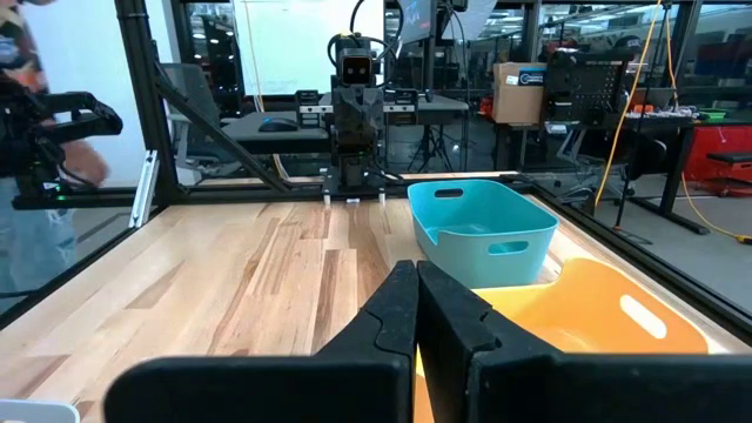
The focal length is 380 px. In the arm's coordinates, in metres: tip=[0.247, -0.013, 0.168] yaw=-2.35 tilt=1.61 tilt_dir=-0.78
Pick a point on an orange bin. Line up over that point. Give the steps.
Orange bin: at (591, 313)
Going straight down, the gripper lands: below the image
Gap right in the image ~ 0.179 m
Gap up in the image ~ 0.198 m
Image right, in the arm's axes = (cos(yaw), sin(yaw)) = (cos(-2.35), sin(-2.35)) = (-0.703, -0.711)
Image up, in the arm's axes = (-sin(yaw), cos(yaw)) = (0.711, -0.703)
Move = gap right * image right + gap up * image up = 0.179 * (-0.703, -0.711) + 0.198 * (0.711, -0.703) = (0.015, -0.266) m
Target = tip + move = (0.247, -0.013) + (0.015, -0.266) = (0.262, -0.279) m
Distance to move = sqrt(0.015**2 + (-0.266)**2) = 0.266 m
Lined up before the move (within 0.02 m)? 0.266 >= 0.02, so no
